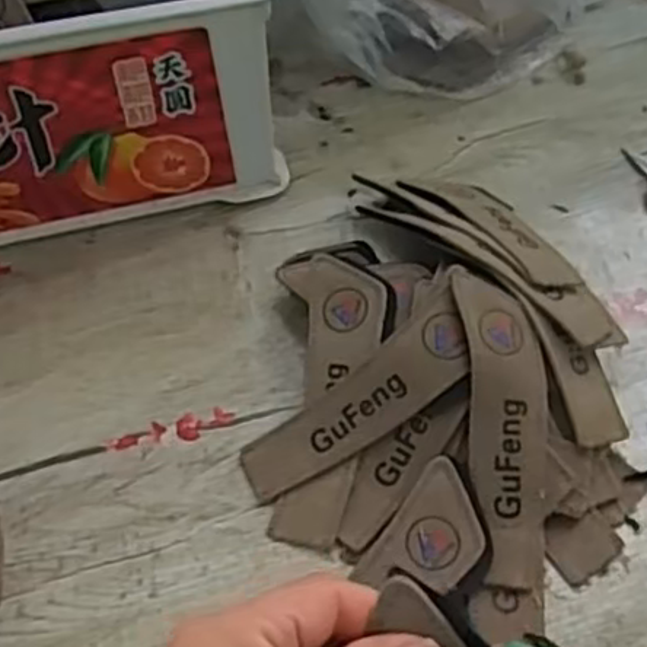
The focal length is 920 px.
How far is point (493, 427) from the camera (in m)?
0.46
